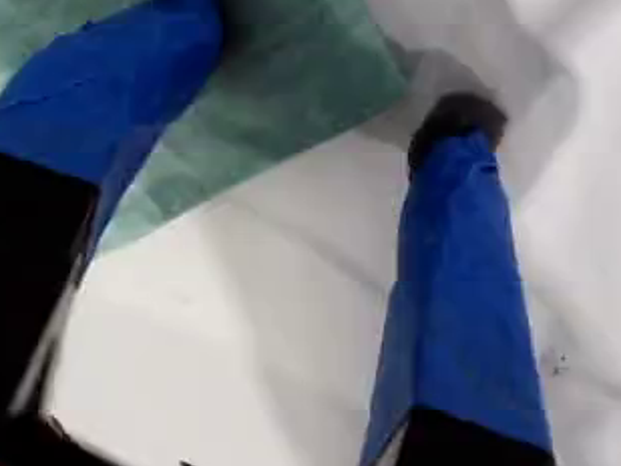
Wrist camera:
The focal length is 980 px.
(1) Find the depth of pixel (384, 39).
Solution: 17.5cm
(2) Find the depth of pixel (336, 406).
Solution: 25.0cm
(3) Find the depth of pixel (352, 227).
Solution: 21.3cm
